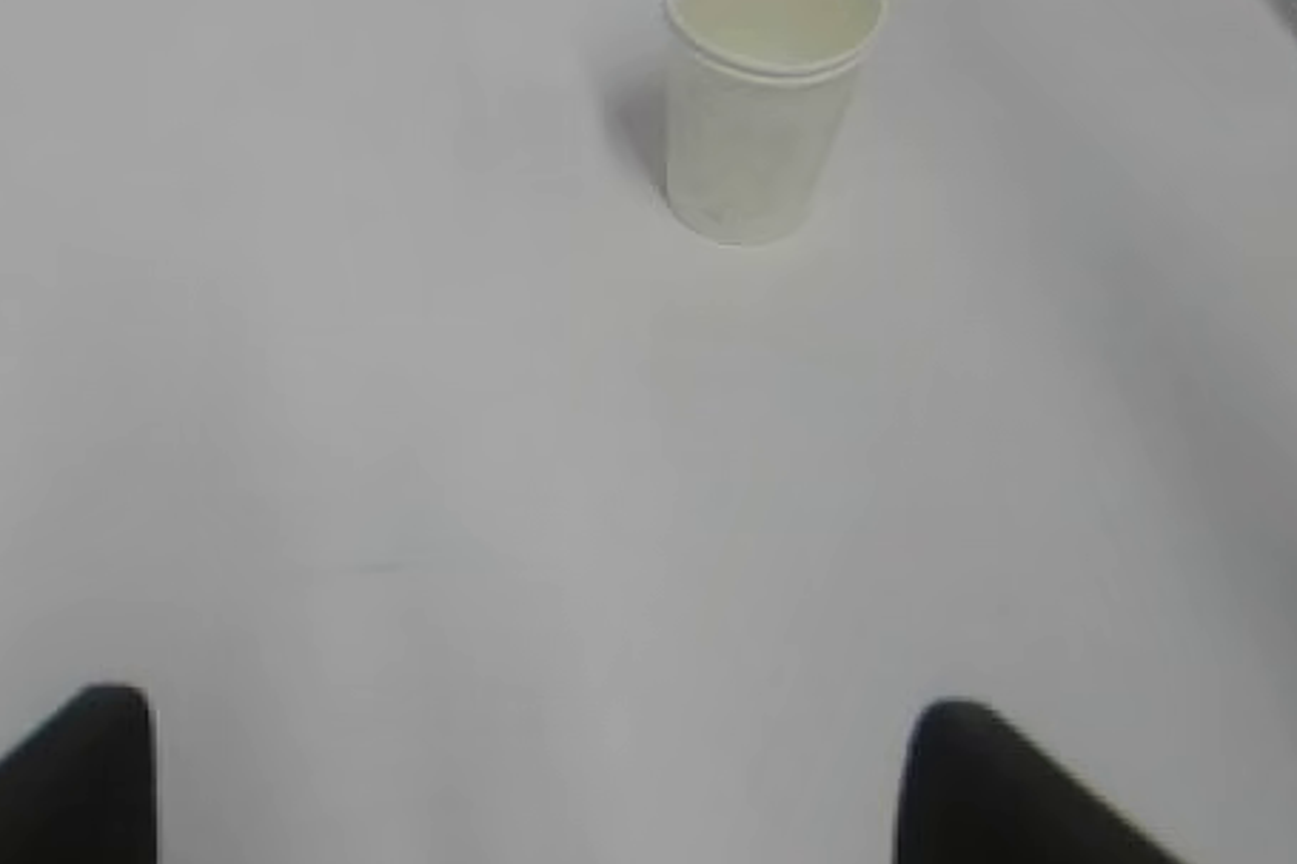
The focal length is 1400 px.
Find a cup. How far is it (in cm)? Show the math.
Position in the image: (776, 15)
Opposite edges: (668, 88), (850, 88)
Size in pixels = 850 - 668 = 182 px
Physical size ≈ 5.8 cm
Depth = focal length * physical size / size in pixels = 1400 * 5.8 / 182 = 44.6 cm
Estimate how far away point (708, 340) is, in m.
0.463
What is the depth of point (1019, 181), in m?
0.512
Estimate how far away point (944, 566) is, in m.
0.407
